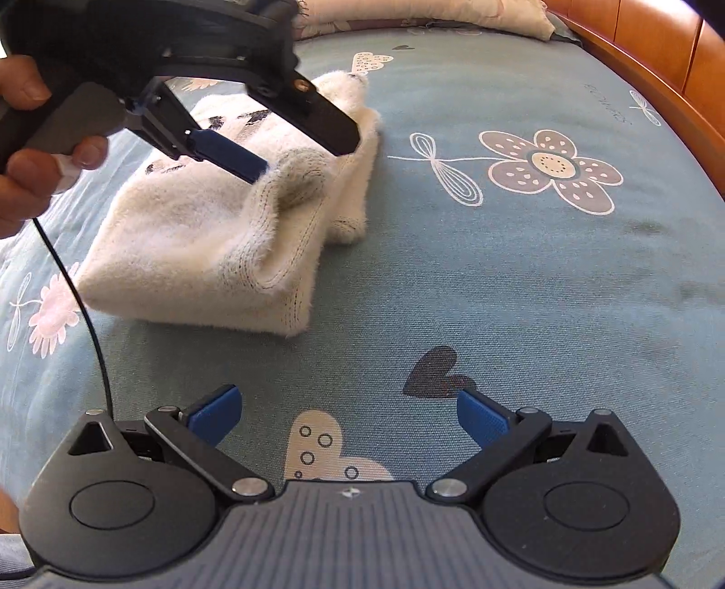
What is the depth value of the fluffy cream sweater at (204, 236)?
19.4 cm
Of point (271, 462) and the bed at (521, 281), which sits deeper in the scene?
the bed at (521, 281)
I'm trying to figure out if point (562, 183) or point (533, 55) is closer to the camera. Which?
point (562, 183)
